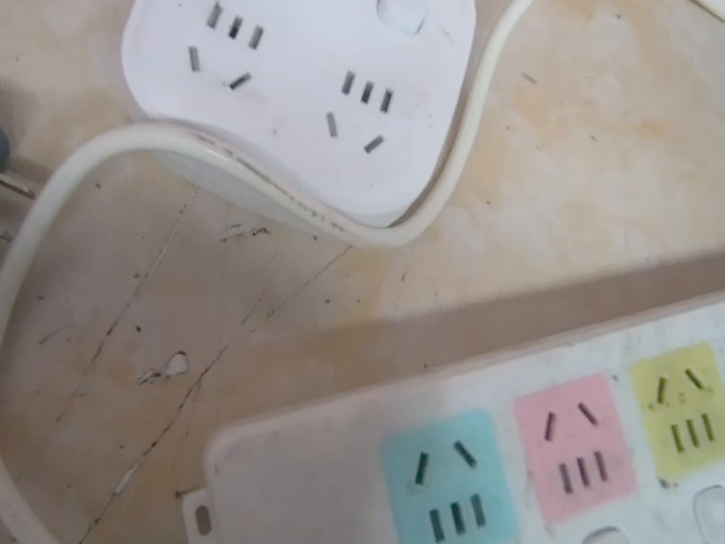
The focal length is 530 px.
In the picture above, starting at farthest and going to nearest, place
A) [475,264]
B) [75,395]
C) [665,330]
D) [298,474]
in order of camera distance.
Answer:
1. [475,264]
2. [665,330]
3. [75,395]
4. [298,474]

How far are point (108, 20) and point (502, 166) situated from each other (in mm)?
146

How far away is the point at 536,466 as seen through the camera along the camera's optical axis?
14.5 centimetres

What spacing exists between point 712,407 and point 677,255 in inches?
2.92

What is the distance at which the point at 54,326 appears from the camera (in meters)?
0.147

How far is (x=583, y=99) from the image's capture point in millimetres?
228

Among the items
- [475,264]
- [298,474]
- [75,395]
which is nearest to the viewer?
[298,474]

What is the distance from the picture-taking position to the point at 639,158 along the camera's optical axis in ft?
0.754

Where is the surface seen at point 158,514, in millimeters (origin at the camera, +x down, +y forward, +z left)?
(65, 145, 58)

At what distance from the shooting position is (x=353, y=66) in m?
0.165

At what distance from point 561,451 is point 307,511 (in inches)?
2.82

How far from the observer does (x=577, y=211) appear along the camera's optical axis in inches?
8.43

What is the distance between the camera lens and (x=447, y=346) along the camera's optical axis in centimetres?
18.3

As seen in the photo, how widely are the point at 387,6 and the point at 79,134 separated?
4.08 inches

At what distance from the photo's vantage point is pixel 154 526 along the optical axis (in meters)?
0.145

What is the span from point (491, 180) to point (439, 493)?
113 millimetres

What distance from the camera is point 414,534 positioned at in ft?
0.425

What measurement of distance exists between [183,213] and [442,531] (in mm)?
114

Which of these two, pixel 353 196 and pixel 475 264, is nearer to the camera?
pixel 353 196

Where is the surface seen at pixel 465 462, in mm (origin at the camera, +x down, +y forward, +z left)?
(46, 138, -26)

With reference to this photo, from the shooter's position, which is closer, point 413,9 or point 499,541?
point 499,541

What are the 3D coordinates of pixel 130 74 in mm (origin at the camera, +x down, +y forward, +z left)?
(-50, 144, 64)
